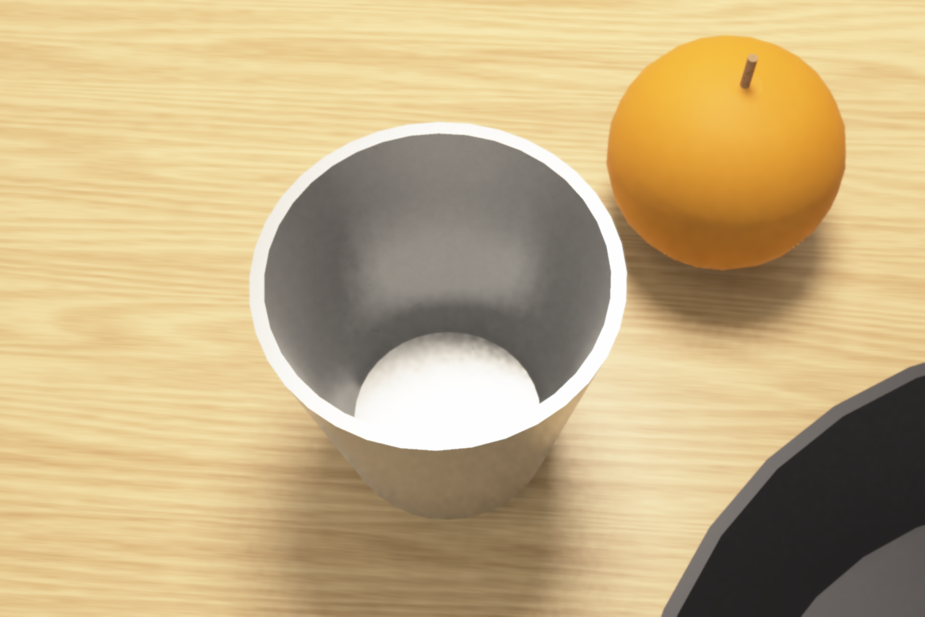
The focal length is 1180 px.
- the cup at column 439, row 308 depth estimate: 314 mm.
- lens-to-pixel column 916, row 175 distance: 349 mm.
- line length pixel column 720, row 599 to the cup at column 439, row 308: 106 mm.
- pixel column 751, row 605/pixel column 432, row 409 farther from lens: Pixel column 432, row 409.
